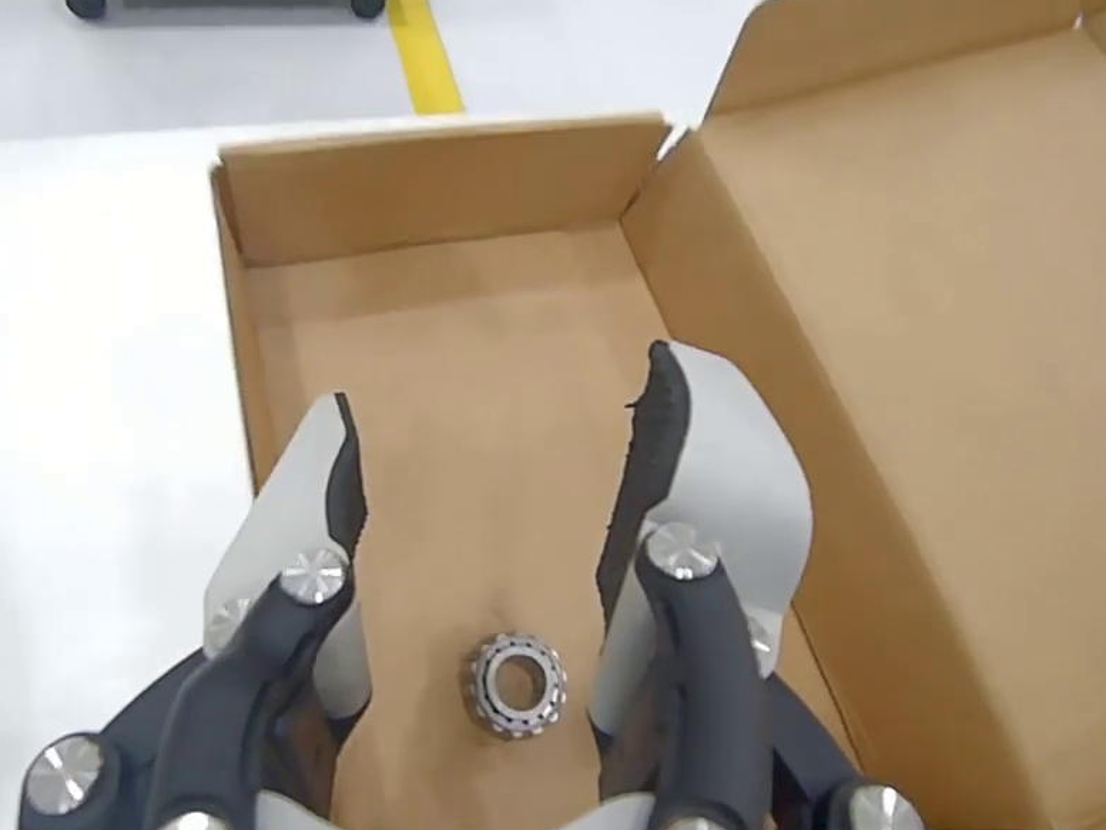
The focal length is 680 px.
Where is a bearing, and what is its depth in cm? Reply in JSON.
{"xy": [518, 688], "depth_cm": 25.1}
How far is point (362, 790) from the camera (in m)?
0.231
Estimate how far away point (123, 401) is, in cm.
29.0
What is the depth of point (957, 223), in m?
0.278
